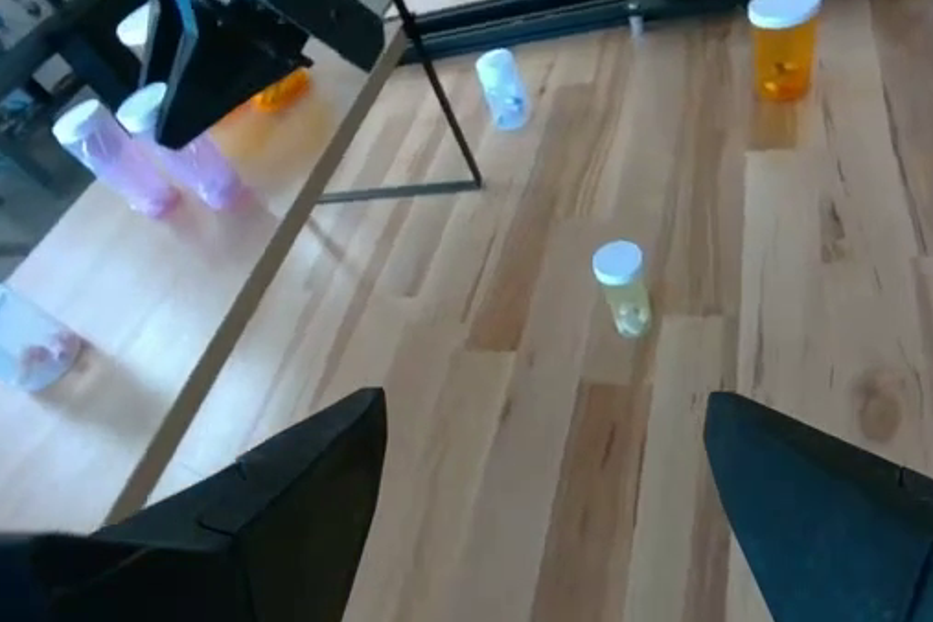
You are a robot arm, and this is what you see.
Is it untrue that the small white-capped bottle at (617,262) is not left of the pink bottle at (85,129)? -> no
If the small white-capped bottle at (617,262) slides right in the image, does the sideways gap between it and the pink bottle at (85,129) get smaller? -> no
